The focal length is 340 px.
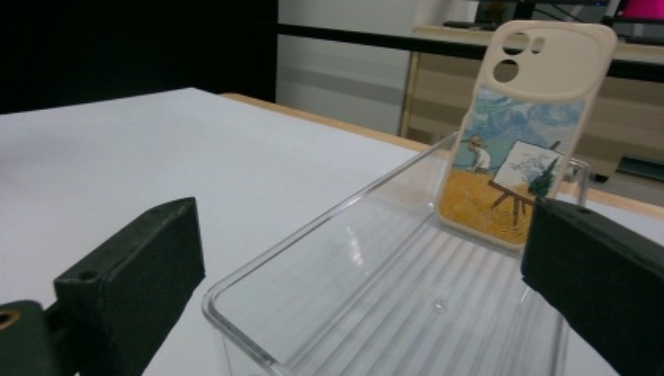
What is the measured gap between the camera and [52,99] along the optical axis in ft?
3.401

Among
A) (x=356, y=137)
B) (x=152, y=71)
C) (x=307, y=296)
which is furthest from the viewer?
(x=152, y=71)

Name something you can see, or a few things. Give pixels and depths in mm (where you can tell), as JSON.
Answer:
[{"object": "cream phone case", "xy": [526, 127], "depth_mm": 252}, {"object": "long clear plastic tray", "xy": [345, 289]}]

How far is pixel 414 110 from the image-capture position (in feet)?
5.026

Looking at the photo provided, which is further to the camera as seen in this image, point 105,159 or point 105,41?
point 105,41

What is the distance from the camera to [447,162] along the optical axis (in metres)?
0.284

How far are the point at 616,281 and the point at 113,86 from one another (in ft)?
4.844

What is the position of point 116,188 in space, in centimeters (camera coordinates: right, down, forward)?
(-19.6, 0.1, 30.9)

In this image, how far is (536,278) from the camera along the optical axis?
0.283 ft

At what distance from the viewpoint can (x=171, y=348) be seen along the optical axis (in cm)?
17.1

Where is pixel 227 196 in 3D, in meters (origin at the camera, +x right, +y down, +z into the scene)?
(-0.095, 0.009, 0.311)

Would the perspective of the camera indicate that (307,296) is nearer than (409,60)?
Yes

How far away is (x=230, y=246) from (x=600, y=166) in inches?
55.22

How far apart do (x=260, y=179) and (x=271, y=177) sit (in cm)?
1.1

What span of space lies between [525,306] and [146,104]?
59.7 centimetres

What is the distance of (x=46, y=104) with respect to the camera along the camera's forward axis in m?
1.022

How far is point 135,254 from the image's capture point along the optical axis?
0.064 m

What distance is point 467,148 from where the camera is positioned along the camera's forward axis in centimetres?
27.3
